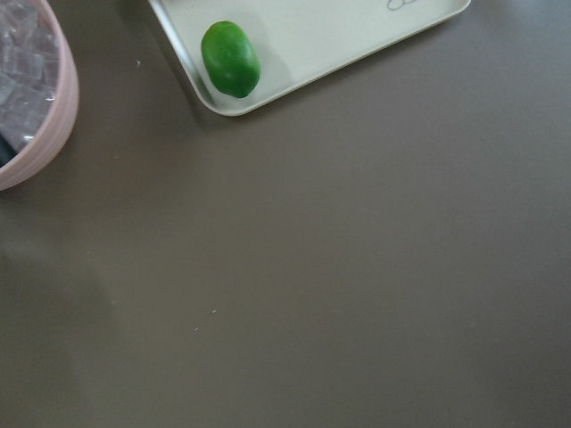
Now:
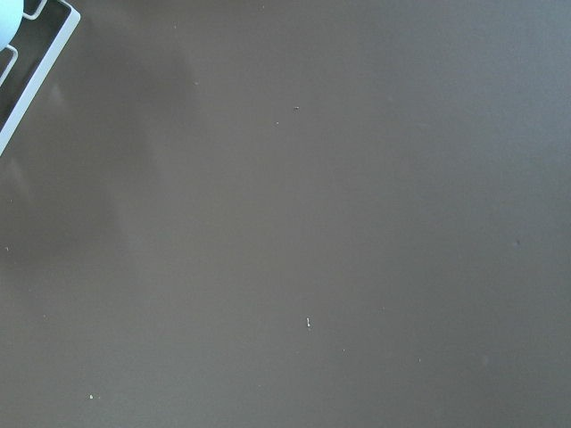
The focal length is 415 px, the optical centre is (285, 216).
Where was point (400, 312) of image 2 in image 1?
out of view
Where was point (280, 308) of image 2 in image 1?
out of view
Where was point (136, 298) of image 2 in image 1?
out of view
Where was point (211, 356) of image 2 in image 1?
out of view
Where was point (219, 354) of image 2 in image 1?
out of view
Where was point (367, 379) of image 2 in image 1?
out of view
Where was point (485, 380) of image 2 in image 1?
out of view
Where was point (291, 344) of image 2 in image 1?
out of view
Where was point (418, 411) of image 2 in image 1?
out of view
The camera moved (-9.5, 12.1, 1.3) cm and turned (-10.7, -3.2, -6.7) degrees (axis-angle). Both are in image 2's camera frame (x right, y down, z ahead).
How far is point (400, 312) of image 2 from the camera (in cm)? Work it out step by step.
Same point in image 1: out of view, so can't triangulate
Estimated depth ≈ 37.3 cm
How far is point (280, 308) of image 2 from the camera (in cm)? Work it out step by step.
Same point in image 1: out of view, so can't triangulate
Estimated depth ≈ 37.2 cm
